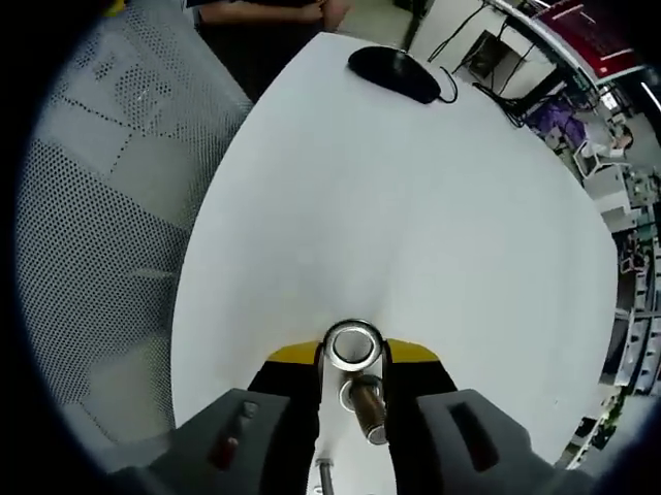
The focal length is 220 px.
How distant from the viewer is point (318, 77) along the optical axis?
192 mm

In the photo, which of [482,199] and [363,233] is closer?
[363,233]

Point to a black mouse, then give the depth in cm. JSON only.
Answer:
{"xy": [392, 73], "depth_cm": 18.2}

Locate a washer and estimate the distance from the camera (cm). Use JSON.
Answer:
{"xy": [351, 344], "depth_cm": 15.7}

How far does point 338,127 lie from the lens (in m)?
0.18

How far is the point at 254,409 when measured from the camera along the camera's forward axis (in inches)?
1.76

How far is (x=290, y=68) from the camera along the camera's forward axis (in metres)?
0.19

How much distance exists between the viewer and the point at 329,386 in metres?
0.15

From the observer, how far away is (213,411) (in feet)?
0.14

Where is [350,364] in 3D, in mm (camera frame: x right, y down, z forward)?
(4, 75, 125)

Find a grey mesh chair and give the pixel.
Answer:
[94,206]

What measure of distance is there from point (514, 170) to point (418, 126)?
0.16 metres

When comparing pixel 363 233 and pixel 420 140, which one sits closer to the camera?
pixel 363 233

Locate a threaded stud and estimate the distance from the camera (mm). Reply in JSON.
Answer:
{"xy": [367, 407], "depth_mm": 108}

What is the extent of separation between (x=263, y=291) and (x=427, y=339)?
0.14 metres

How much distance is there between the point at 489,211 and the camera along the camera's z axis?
0.20 meters

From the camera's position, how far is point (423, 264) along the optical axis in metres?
0.17

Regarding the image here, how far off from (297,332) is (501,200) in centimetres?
25.3

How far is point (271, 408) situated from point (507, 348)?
25.6cm

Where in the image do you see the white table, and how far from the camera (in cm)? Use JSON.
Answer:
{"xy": [413, 206], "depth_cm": 18.2}

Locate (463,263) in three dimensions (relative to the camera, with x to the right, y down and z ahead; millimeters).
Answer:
(111, 16, 182)

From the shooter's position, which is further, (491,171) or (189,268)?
(491,171)
